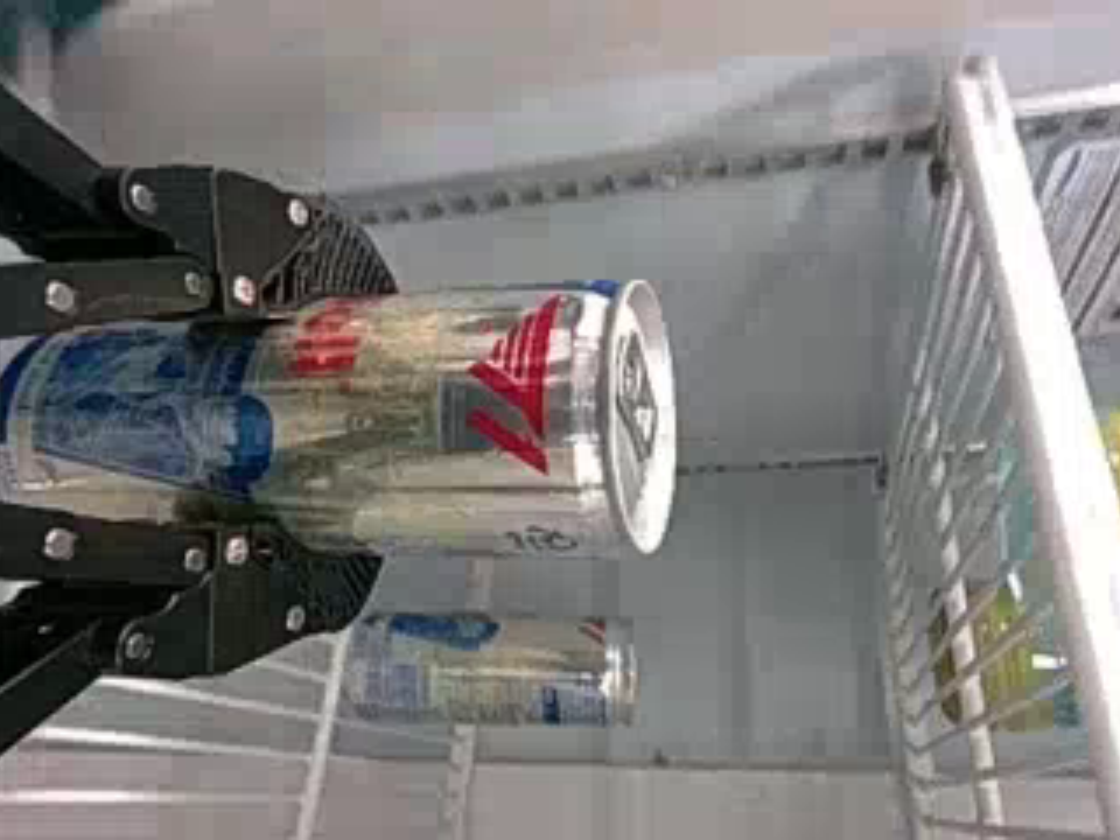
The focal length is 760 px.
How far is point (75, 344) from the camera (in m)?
0.161
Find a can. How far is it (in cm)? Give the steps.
Pixel: (481, 670)
Edges: (348, 666), (635, 672)
Size in the image = √((635 - 348)² + (672 - 666)²) = 287 px
Real size ≈ 13.5 cm
Distance from the camera = focal length · real size / size in the image = 760 · 13.5 / 287 = 35.7 cm
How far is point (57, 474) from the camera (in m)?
0.159
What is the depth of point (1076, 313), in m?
0.352
